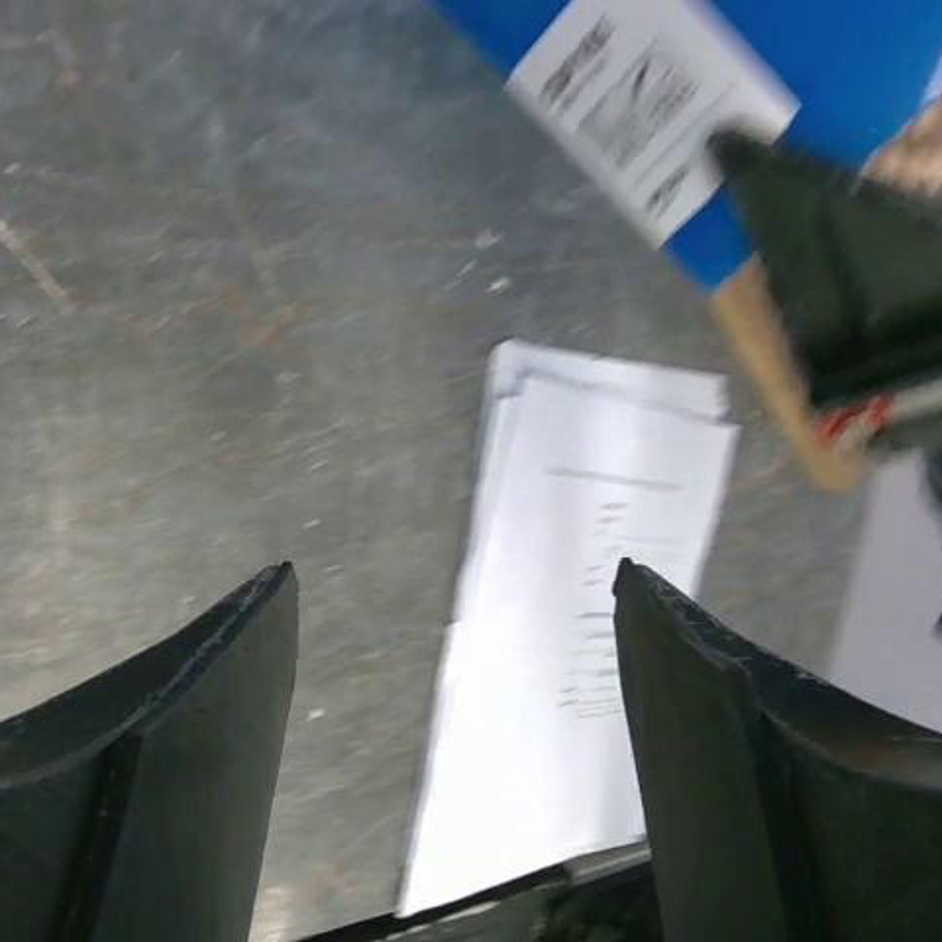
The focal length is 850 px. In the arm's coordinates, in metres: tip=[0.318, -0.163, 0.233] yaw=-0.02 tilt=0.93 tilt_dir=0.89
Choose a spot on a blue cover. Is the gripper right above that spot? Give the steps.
Blue cover: at (854, 50)
Spot straight below the gripper: (79, 431)
Error right in the picture ≈ 0.154 m
Error up in the picture ≈ 0.117 m
Picture right, in the arm's axes = (cos(yaw), sin(yaw)) = (cos(-0.02), sin(-0.02)) = (1.000, -0.020)
Picture up, in the arm's axes = (-sin(yaw), cos(yaw)) = (0.020, 1.000)
Move = error right * picture right + error up * picture up = 0.154 * (1.000, -0.020) + 0.117 * (0.020, 1.000) = (0.156, 0.114) m
Goal = tip + move = (0.318, -0.163) + (0.156, 0.114) = (0.474, -0.049) m
Distance to move = sqrt(0.156^2 + 0.114^2) = 0.193 m
Lined up (within 0.02 m)? 0.193 >= 0.02, so no
